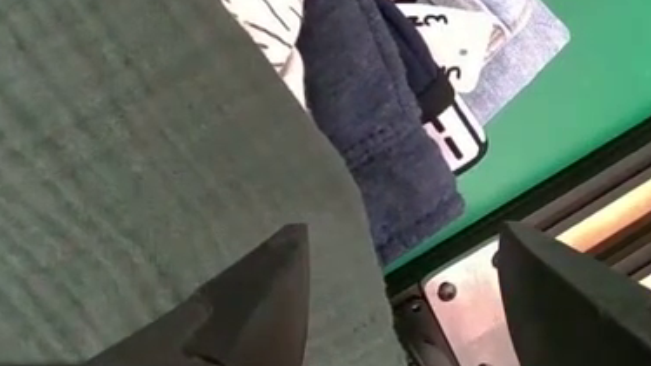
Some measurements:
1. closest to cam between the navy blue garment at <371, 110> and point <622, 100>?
The navy blue garment at <371, 110>.
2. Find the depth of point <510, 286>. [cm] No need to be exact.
10 cm.
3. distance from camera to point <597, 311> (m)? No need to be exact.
0.07 m.
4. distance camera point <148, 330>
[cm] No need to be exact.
7 cm.
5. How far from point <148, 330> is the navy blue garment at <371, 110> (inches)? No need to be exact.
4 in.
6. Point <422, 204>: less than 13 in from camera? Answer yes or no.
Yes.
